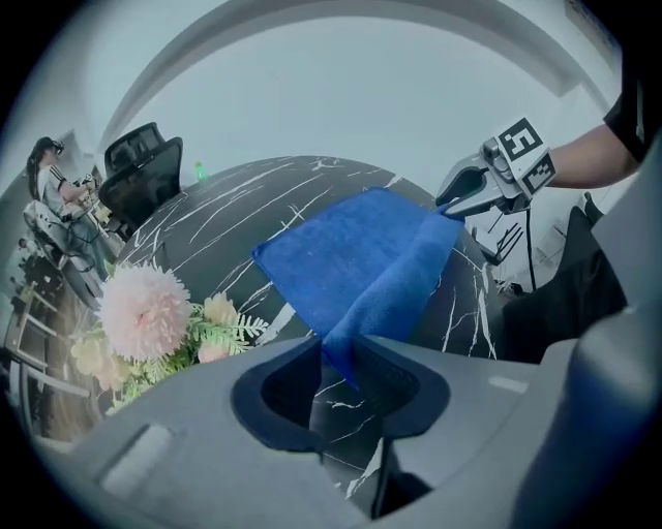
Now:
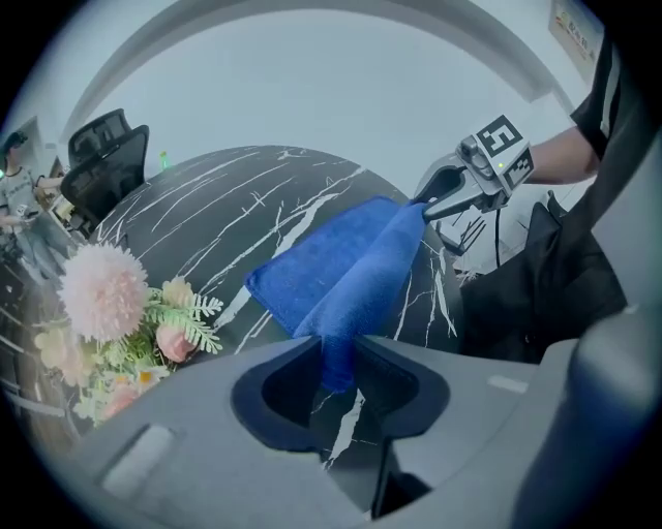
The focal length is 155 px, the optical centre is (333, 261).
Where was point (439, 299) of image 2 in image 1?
[482, 321]
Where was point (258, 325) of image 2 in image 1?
hidden
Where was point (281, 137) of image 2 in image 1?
[312, 147]
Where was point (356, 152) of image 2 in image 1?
[388, 159]
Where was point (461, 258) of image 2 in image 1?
[498, 268]
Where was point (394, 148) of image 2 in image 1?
[426, 153]
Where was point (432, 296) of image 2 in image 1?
[475, 317]
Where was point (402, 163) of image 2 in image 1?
[435, 169]
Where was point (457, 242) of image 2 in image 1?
[494, 251]
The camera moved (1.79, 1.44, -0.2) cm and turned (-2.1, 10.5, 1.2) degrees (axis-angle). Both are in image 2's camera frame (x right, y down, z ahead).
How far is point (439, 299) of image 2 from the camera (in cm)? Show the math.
In image 1: (482, 321)
Lens distortion: too large to triangulate
Estimated depth ≈ 17.9 cm
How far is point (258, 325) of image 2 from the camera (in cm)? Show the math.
In image 1: hidden, so can't triangulate
Estimated depth ≈ 13.2 cm
